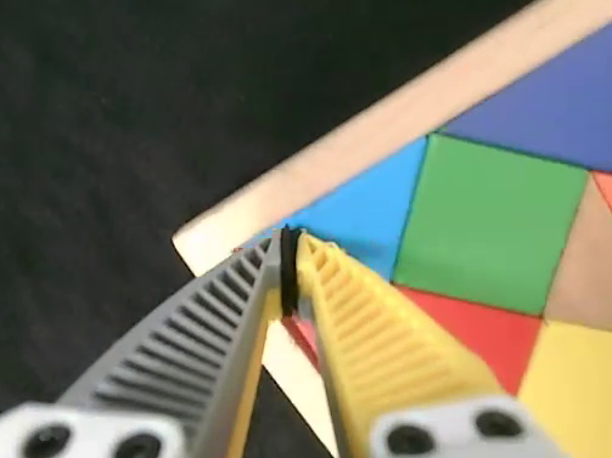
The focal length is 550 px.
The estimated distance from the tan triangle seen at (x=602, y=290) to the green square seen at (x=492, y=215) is 3 cm.
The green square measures 4 cm across.
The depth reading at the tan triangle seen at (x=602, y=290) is 13 cm.
